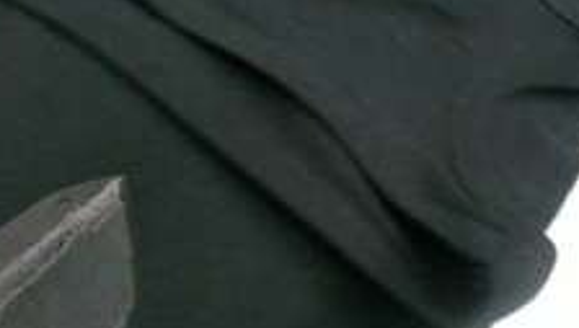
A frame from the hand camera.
What distance is pixel (394, 42) from the camera at?
Pixel (394, 42) has a depth from the camera of 23.4 cm.
Who is nearer to the camera, pixel (293, 32) or pixel (314, 151)?
Of pixel (293, 32) and pixel (314, 151), the shallower in depth is pixel (314, 151).
I'd like to know the distance between pixel (316, 215) and pixel (324, 58).
Taking depth into account, pixel (316, 215) and pixel (324, 58) are 7.2 cm apart.
How far back from the lens is pixel (324, 58)?
Along the camera's viewing axis, pixel (324, 58) is 21.7 cm out.
Checking: how far is pixel (394, 42) from pixel (314, 151)?
Measured in 3D, the distance from pixel (394, 42) to pixel (314, 151) is 7.5 cm.
What's the distance to pixel (148, 233) from the camera position?
Seen from the camera, pixel (148, 233) lies at a depth of 15.8 cm.
